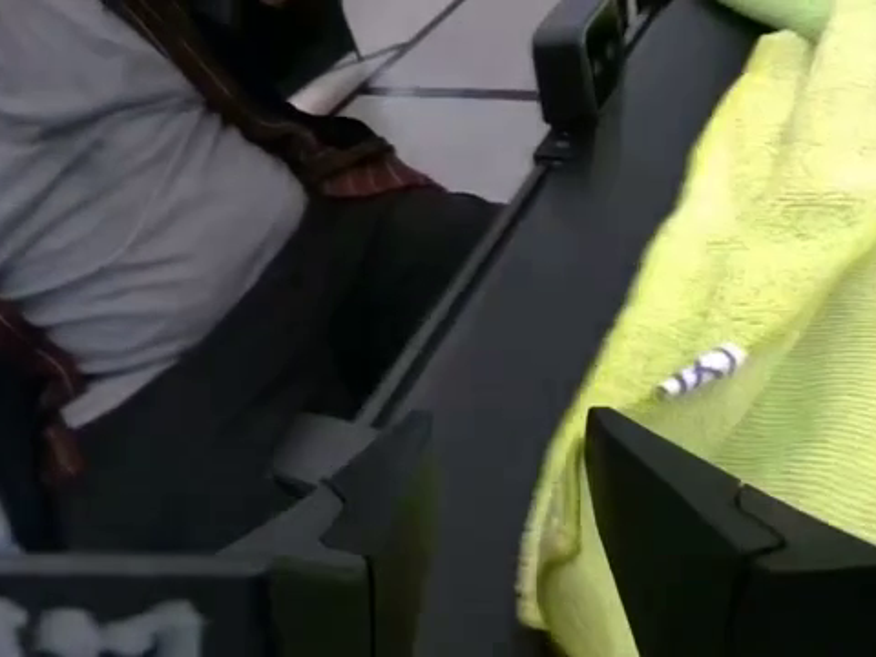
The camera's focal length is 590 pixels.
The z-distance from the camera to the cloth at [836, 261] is 0.19 m.
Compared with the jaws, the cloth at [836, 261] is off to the right.
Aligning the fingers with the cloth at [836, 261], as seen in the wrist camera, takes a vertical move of 0.01 m up.
